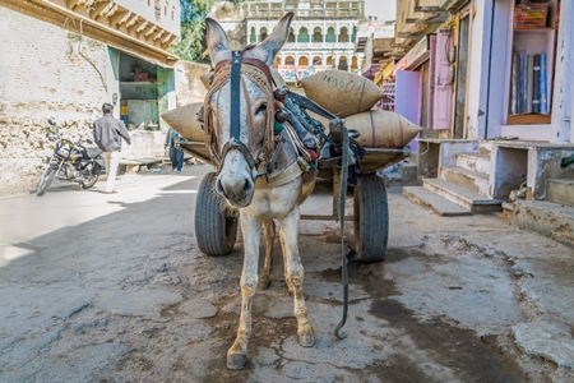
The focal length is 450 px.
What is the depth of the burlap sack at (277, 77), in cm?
279.7
